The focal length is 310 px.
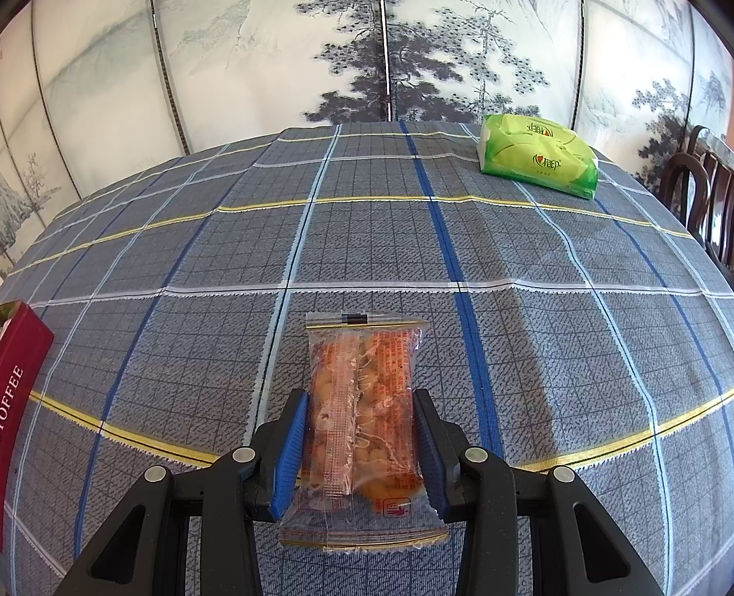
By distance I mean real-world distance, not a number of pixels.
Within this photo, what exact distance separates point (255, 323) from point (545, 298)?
0.574 feet

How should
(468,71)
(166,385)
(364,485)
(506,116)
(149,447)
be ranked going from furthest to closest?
(468,71) → (506,116) → (166,385) → (149,447) → (364,485)

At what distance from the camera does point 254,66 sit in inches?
18.64

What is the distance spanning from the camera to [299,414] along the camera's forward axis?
0.321 feet

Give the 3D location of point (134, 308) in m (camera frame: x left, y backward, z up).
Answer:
(0.176, -0.182, -0.005)

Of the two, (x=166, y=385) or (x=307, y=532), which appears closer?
(x=307, y=532)

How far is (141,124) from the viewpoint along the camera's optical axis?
51.9cm

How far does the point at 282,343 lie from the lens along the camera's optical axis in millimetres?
155

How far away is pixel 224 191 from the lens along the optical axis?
0.991 feet

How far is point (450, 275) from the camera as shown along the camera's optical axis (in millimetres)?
183

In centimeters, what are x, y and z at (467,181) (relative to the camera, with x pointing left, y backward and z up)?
(-10.0, -27.5, 11.6)

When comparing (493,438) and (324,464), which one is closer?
(324,464)

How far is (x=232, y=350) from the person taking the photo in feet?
0.502

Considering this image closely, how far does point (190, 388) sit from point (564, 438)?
18.8 cm

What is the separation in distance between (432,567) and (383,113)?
2.275 ft

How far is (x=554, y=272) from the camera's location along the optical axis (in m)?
0.182

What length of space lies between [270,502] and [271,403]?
7.4cm
